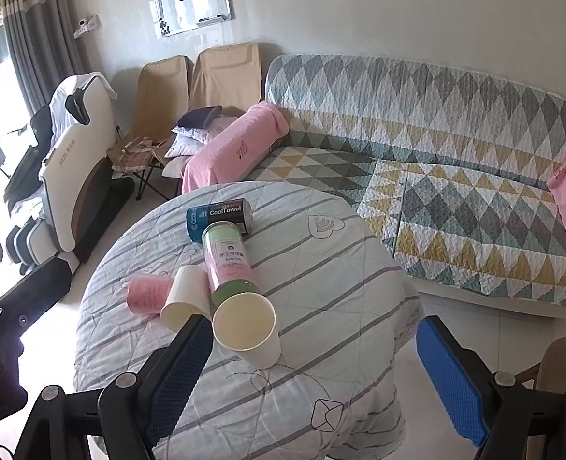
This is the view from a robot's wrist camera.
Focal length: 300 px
Prompt: Say whether point x=200, y=292 is located less than 0.74 m from the camera that shot this. Yes or no?
Response: yes

Prompt: Point x=260, y=44 and point x=127, y=120: distance in m?
Response: about 1.60 m

Prompt: what's the real distance point x=486, y=290 to point x=328, y=141
[m]
Response: about 0.99 m

Prompt: between point x=260, y=44 and point x=486, y=290 which is further from camera
Response: point x=260, y=44

Prompt: distance from camera to point x=328, y=141 in m?
Response: about 1.42 m

